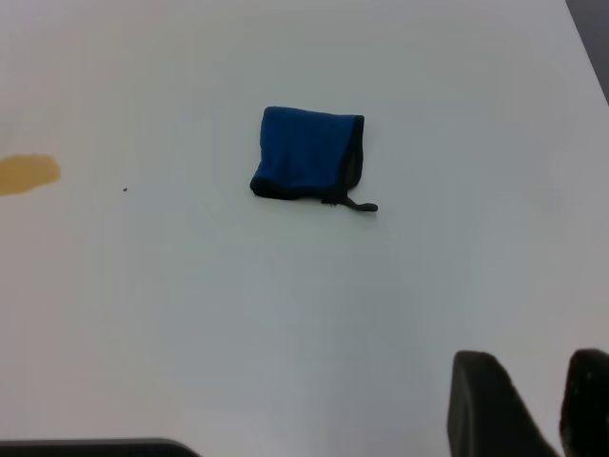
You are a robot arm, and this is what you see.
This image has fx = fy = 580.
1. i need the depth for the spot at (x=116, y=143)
613 mm
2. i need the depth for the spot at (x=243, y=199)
576 mm
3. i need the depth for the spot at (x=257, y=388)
480 mm
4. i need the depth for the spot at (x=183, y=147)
609 mm
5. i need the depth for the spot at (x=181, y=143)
612 mm
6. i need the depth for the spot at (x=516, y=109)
633 mm
